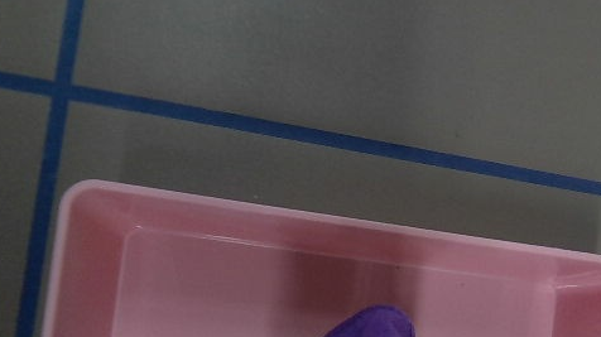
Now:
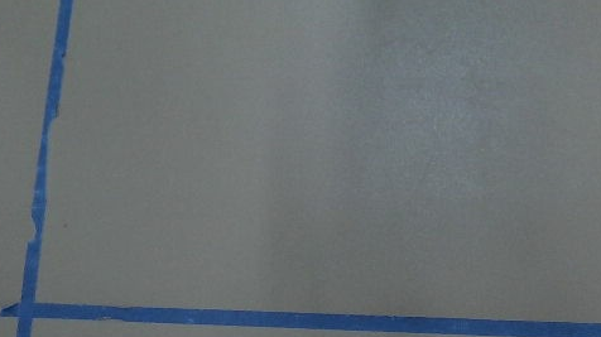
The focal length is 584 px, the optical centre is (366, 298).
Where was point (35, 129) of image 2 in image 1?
out of view
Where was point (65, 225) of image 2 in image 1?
out of view
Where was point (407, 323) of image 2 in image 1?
out of view
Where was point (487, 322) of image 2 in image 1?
out of view
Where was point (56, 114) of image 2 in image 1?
out of view
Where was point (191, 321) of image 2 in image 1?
out of view
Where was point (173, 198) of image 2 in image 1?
out of view
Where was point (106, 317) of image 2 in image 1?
out of view
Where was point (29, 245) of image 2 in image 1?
out of view
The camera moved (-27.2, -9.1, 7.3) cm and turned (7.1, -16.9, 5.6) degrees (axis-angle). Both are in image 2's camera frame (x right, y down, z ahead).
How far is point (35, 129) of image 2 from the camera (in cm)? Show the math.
In image 1: out of view, so can't triangulate
Depth by eye ~ 39.7 cm
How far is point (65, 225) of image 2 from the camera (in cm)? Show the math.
In image 1: out of view, so can't triangulate
Depth by eye ~ 38.6 cm
